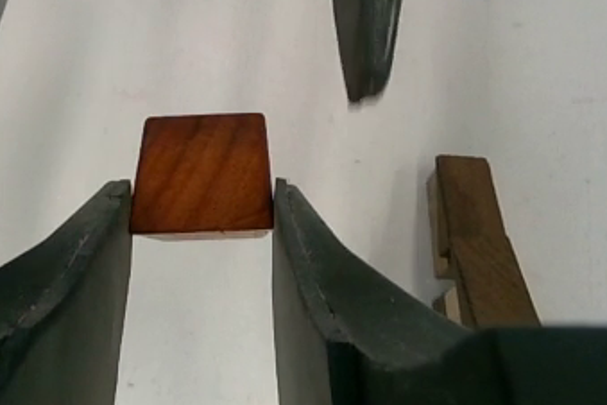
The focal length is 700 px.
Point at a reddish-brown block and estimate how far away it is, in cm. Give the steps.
Pixel: (203, 165)
Edge pixels: (136, 176), (269, 172)
Apparent size = √((269 - 136)² + (176 - 172)²) = 133 px
Real size ≈ 2.9 cm
Distance = focal length × real size / apparent size = 700 × 2.9 / 133 = 15.3 cm
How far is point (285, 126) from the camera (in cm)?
43.7
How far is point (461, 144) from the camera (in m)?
0.430
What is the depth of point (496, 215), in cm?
36.1
